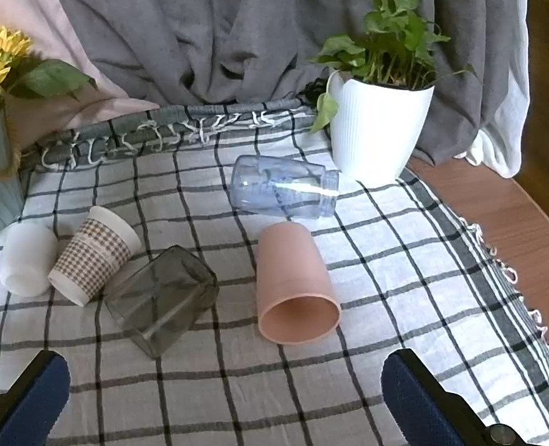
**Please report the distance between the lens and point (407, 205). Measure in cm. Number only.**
50.3

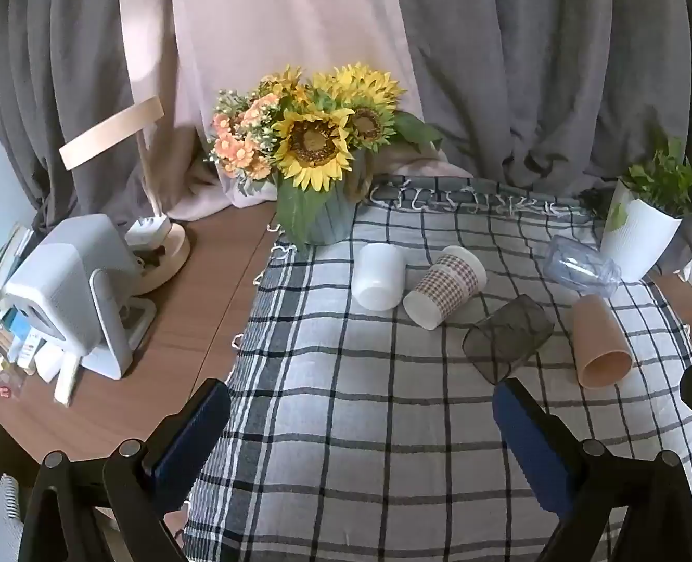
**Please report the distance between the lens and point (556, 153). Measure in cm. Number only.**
44.5

